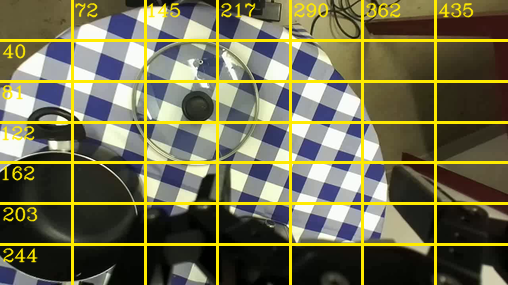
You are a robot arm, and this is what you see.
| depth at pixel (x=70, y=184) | 0.572 meters |
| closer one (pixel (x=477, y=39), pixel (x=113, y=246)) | pixel (x=113, y=246) |
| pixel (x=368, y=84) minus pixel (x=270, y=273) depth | 1.290 meters |
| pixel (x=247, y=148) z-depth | 0.613 meters |
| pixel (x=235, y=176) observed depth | 0.626 meters |
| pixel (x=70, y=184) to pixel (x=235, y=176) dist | 0.325 meters |
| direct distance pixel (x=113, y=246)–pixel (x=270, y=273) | 0.625 meters |
